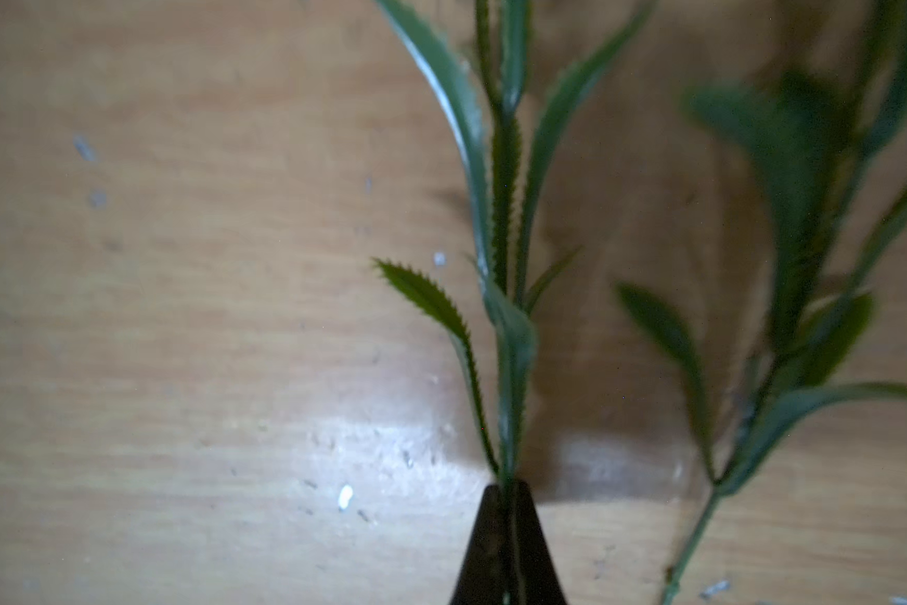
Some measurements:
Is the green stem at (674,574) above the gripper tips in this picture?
No.

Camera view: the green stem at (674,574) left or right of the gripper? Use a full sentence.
Compared with the jaws, the green stem at (674,574) is off to the right.

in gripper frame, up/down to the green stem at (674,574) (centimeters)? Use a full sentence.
The up/down move of the end effector in its own frame that lines it up with the green stem at (674,574) is 2.0 cm down.

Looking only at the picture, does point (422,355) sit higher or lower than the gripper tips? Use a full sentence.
Point (422,355) is higher in the picture.

